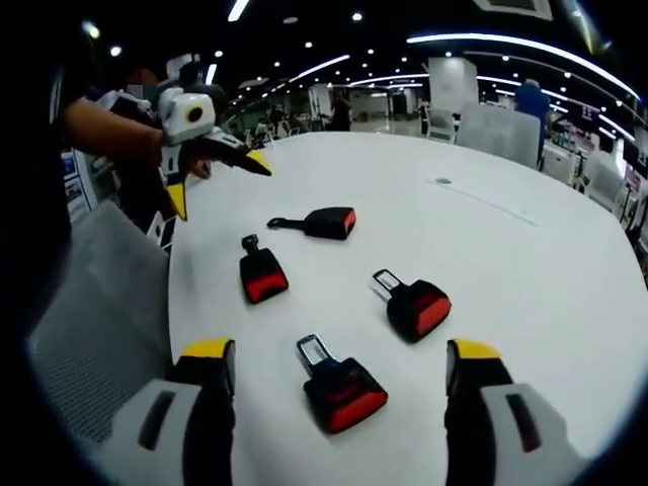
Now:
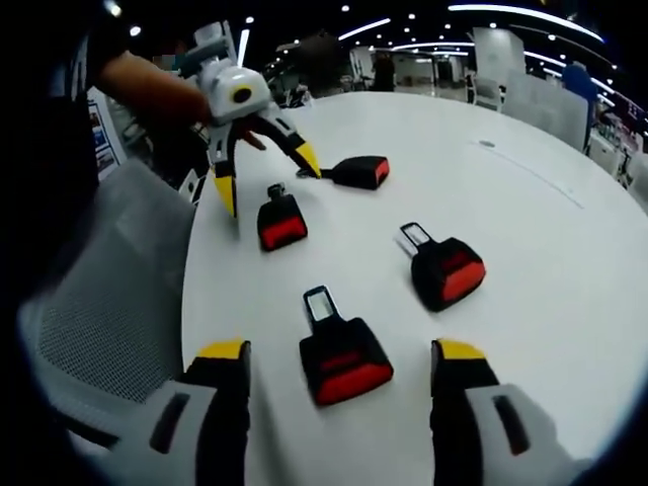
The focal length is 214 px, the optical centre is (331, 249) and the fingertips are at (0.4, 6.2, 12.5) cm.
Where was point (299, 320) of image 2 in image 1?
[296, 366]
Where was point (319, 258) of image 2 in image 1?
[303, 308]
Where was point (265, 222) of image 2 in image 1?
[248, 277]
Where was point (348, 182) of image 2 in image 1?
[319, 234]
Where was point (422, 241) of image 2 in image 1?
[393, 285]
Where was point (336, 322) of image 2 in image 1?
[331, 364]
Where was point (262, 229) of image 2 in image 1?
[246, 283]
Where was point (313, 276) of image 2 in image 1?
[300, 326]
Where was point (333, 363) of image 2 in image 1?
[337, 396]
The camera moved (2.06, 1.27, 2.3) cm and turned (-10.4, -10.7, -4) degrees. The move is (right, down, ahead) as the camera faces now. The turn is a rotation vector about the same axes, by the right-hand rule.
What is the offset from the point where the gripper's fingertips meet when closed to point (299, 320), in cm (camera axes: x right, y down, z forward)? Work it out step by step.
In image 1: (296, 366)
Lens distortion: too large to triangulate
Estimated depth ≈ 16.3 cm
Right of the camera ≈ -2.6 cm
Down from the camera ≈ 5.7 cm
Offset = (right, down, depth) - fingertips = (-2.6, 5.7, 16.3) - (0.4, 6.2, 12.5) = (-3.0, -0.5, 3.8) cm
If I closed now, would that point be between the fingertips? no
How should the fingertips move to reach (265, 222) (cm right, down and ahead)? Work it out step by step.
In image 1: (248, 277)
Lens distortion: small
Corrected for the turn = (248, 277) rotated by (10.4, 10.7, 4) degrees = (291, 233)
Parallax in x = 291 - 265 = 26 px
Pixels from centre = 291 - 331 = -40 px
Depth = (focal length · move right - pixels from centre · move ahead) / parallax = (214 · 2.06 - (-40) · 2.3) / 26 = (440.84 - (-92)) / 26 = 532.84 / 26 = 20.5 cm
Right of the camera ≈ -6.5 cm
Down from the camera ≈ -2.7 cm
Offset = (right, down, depth) - fingertips = (-6.5, -2.7, 20.5) - (0.4, 6.2, 12.5) = (-6.9, -8.9, 8.0) cm
If I closed now, would that point be between the fingertips? no
